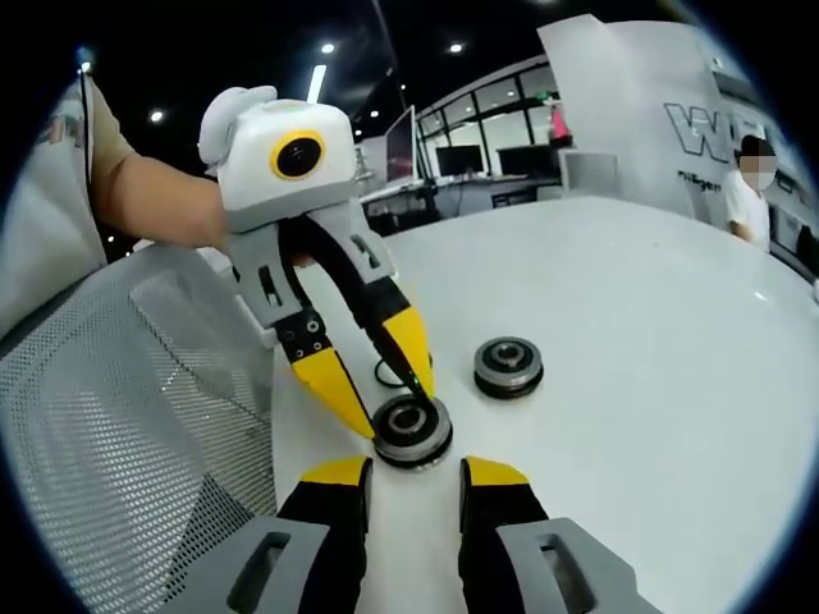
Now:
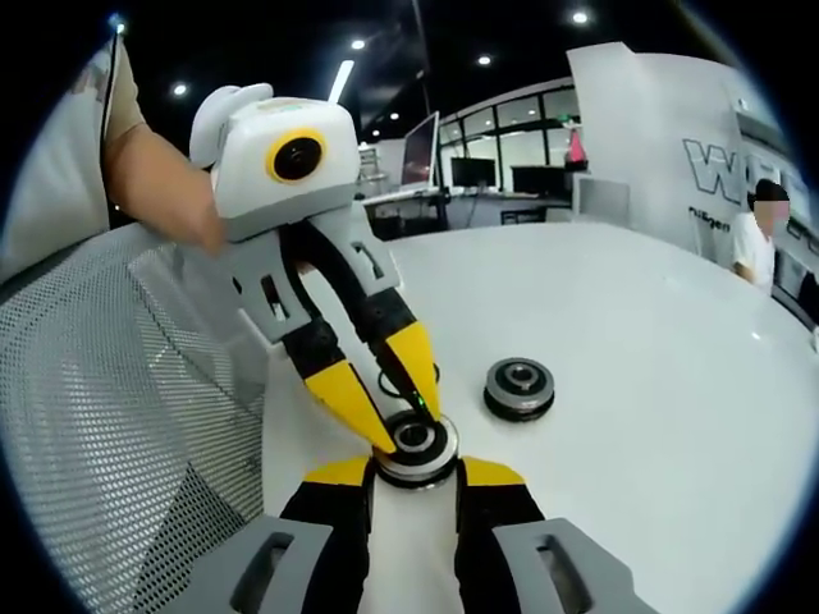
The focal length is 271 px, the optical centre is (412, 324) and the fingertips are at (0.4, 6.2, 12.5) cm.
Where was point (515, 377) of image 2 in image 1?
[501, 356]
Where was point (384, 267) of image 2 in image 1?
[380, 257]
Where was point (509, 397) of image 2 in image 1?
[498, 375]
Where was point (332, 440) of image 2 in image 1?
[334, 434]
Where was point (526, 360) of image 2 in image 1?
[513, 338]
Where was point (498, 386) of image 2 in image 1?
[485, 366]
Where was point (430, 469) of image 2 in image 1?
[423, 448]
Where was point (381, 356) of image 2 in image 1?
[378, 340]
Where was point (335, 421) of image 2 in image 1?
[324, 406]
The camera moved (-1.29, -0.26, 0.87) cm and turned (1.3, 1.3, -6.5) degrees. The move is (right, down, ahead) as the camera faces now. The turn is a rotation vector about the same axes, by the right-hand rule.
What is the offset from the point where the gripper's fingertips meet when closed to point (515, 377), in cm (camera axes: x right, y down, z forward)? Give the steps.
Same point in image 1: (501, 356)
Lens distortion: too large to triangulate
Depth by eye ≈ 15.1 cm
Right of the camera ≈ 6.1 cm
Down from the camera ≈ 3.2 cm
Offset = (right, down, depth) − fingertips = (6.1, 3.2, 15.1) − (0.4, 6.2, 12.5) = (5.7, -3.0, 2.6) cm
Between the fingers? no
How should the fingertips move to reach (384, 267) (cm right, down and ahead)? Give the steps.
Same point in image 1: (380, 257)
Lens distortion: small
Corrected for the turn = (380, 257) rotated by (-1.3, -1.3, 6.5) degrees = (381, 260)
Disparity in y = 260 − 267 = -7 px, too small to triangulate
Depth by eye ≈ 13.2 cm
Right of the camera = (x − centre x) × depth ÷ focal length = (384 − 412) × 13.2 ÷ 271 = -1.4 cm
Down from the camera = (y − centre y) × depth ÷ focal length = (267 − 324) × 13.2 ÷ 271 = -2.8 cm
Offset = (right, down, depth) − fingertips = (-1.4, -2.8, 13.2) − (0.4, 6.2, 12.5) = (-1.8, -9.0, 0.7) cm
Between the fingers? no
